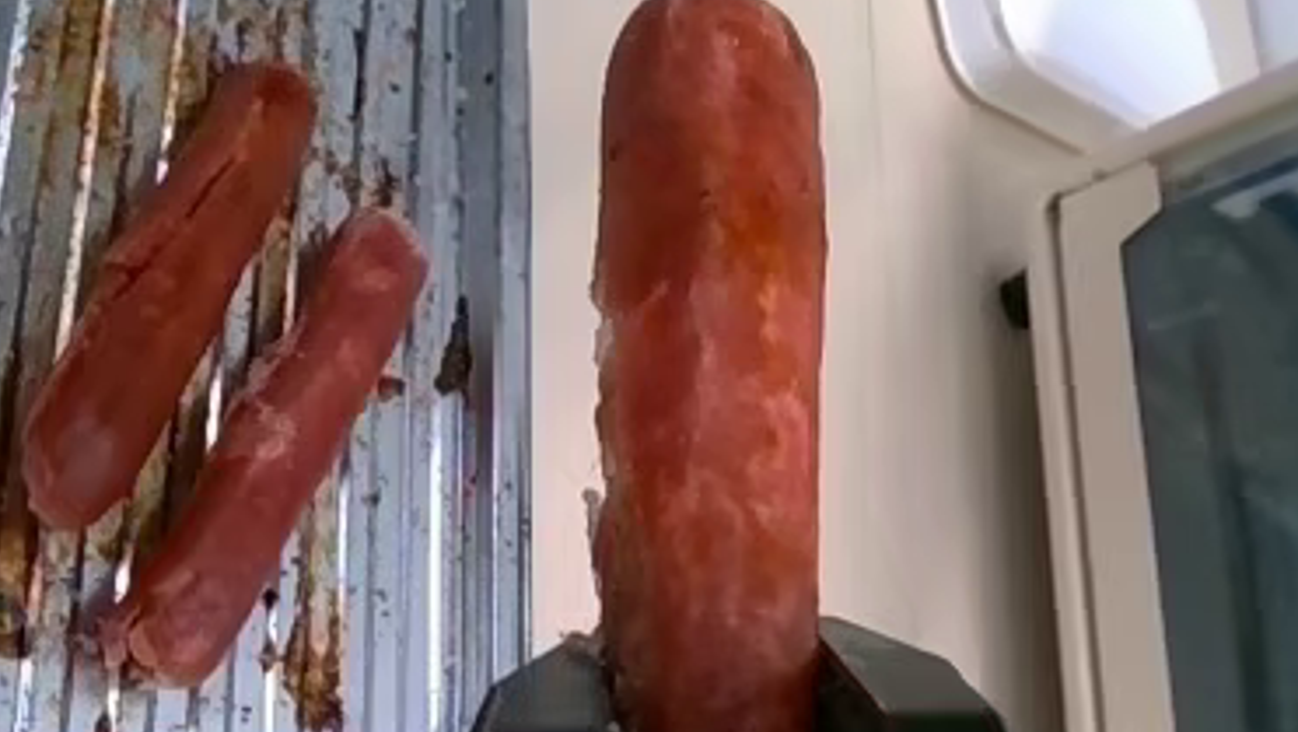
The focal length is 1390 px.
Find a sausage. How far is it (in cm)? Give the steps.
Position in the image: (173, 264)
Edges: (102, 260), (219, 323)
Span in pixels = √((219 - 102)² + (323 - 260)²) = 133 px
True span ≈ 1.9 cm
Distance from the camera = focal length × true span / span in pixels = 1390 × 1.9 / 133 = 19.9 cm
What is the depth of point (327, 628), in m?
0.22
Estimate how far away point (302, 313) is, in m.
0.22
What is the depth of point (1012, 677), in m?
0.38
